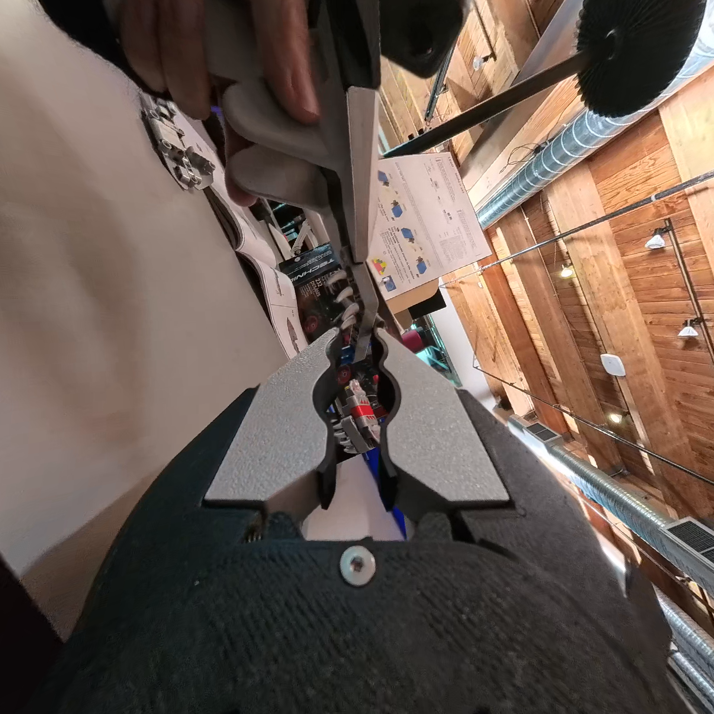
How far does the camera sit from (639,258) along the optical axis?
2.931 m

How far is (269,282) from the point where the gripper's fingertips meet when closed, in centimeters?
24.1

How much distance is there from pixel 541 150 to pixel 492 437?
3.626 metres

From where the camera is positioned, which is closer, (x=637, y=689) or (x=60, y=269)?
(x=637, y=689)

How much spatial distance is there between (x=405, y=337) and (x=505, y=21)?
13.283 ft

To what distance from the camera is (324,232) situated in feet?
1.853

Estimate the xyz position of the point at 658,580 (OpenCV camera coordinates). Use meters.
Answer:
(4.589, 3.406, 4.561)

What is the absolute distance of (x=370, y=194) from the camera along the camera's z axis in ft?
0.416

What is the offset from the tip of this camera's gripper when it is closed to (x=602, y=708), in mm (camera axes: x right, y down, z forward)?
(30, 58, -116)

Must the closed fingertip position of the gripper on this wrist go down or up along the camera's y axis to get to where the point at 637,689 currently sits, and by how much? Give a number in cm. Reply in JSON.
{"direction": "down", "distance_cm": 5.8}

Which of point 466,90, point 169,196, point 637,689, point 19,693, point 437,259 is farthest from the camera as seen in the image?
point 466,90

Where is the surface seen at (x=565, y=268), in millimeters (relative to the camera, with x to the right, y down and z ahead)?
(2568, -1091, 3684)

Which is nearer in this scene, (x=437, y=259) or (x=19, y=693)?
(x=19, y=693)

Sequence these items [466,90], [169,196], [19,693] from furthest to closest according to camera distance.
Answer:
[466,90]
[169,196]
[19,693]

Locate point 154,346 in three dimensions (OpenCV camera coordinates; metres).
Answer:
(-0.101, -0.005, 0.149)

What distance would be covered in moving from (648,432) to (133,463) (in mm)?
4766

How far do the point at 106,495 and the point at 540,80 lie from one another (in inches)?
53.91

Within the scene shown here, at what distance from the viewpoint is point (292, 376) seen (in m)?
0.099

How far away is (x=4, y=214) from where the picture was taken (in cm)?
10.7

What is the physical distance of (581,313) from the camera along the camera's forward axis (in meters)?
4.064

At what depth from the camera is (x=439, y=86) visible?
402.4 cm

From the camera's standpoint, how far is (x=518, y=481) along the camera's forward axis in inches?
2.64

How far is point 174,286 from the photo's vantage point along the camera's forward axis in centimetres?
19.1

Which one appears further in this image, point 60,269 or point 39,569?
point 60,269

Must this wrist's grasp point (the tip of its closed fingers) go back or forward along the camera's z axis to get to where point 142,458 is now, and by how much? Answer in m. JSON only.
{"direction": "back", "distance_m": 0.037}

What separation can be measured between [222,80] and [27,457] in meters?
0.165

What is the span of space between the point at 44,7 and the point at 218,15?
0.199 feet
